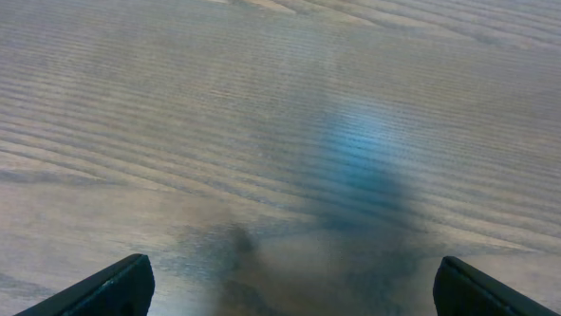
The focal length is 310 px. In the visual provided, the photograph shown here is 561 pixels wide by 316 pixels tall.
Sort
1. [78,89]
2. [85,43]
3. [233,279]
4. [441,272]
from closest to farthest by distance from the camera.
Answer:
[441,272] < [233,279] < [78,89] < [85,43]

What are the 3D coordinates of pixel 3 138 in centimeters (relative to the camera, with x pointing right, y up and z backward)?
(-18.0, 1.3, -20.5)

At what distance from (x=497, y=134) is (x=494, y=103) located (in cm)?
2.9

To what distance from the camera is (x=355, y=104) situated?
0.225 m

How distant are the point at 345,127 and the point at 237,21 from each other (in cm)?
13.5

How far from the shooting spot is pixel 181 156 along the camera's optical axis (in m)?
0.202

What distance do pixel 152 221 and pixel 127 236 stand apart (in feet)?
0.050

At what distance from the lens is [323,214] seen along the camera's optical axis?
18.5 cm

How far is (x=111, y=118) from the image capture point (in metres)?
0.214

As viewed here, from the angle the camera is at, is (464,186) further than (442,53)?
No

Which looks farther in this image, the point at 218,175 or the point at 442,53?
the point at 442,53

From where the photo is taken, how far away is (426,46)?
25.7 cm

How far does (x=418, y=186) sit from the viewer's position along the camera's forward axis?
0.640 ft

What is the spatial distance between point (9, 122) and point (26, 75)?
4.2 cm

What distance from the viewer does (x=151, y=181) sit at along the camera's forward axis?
0.193 metres

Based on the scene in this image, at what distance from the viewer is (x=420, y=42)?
259 mm

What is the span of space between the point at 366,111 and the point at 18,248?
22.8cm

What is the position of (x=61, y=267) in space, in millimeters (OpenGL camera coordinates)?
(-118, -59, -168)

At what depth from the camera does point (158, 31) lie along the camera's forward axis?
25.7 centimetres

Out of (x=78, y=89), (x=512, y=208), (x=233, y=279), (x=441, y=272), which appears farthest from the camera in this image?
(x=78, y=89)

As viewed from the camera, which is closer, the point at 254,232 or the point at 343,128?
the point at 254,232

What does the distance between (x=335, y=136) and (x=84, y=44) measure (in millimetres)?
209

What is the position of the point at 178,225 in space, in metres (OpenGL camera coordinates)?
(-0.059, -0.039, -0.180)
